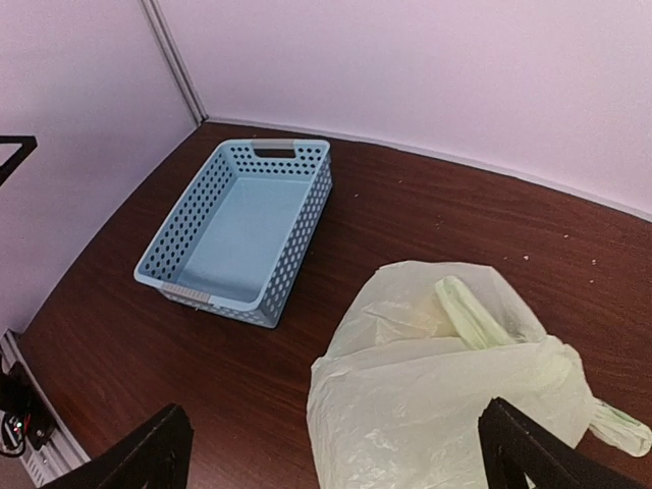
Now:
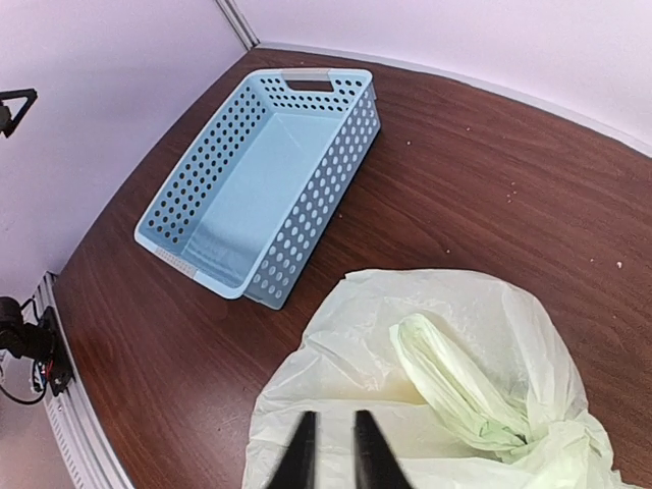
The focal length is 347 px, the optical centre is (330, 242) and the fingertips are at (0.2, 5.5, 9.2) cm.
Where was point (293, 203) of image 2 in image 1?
[287, 238]
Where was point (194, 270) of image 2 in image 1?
[207, 295]
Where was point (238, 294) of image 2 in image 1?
[254, 307]
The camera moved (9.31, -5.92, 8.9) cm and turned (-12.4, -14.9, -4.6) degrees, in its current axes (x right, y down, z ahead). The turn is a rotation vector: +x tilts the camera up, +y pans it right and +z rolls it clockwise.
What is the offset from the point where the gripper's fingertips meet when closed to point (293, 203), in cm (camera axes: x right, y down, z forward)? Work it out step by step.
Same point in image 1: (287, 238)
Lens distortion: small
With the camera's turn undone = (287, 238) rotated by (12.4, 14.9, 4.6) degrees = (382, 161)
Shift in x = 382 - 293 = 89 px
Pixels from centre = 382 - 330 = 52 px
Depth = (focal length · move right - pixels from centre · move ahead) / shift = (347 · 9.31 - 52 · 8.9) / 89 = (3230.57 - 462.8) / 89 = 2767.77 / 89 = 31.1 cm
Right of the camera = (x - centre x) · depth / focal length = (293 - 330) · 31.1 / 347 = -3.3 cm
Down from the camera = (y - centre y) · depth / focal length = (203 - 242) · 31.1 / 347 = -3.5 cm
Offset = (right, down, depth) - fingertips = (-3.3, -3.5, 31.1) - (0.2, 5.5, 9.2) = (-3.5, -9.0, 21.9) cm
Between the fingers? no
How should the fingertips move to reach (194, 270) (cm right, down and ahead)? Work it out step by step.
Same point in image 1: (207, 295)
Lens distortion: small
With the camera's turn undone = (207, 295) rotated by (12.4, 14.9, 4.6) degrees = (302, 212)
Shift in x = 302 - 194 = 108 px
Pixels from centre = 302 - 330 = -28 px
Depth = (focal length · move right - pixels from centre · move ahead) / shift = (347 · 9.31 - (-28) · 8.9) / 108 = (3230.57 - (-249.2)) / 108 = 3479.77 / 108 = 32.2 cm
Right of the camera ≈ -13.5 cm
Down from the camera ≈ 2.7 cm
Offset = (right, down, depth) - fingertips = (-13.5, 2.7, 32.2) - (0.2, 5.5, 9.2) = (-13.7, -2.8, 23.0) cm
Between the fingers? no
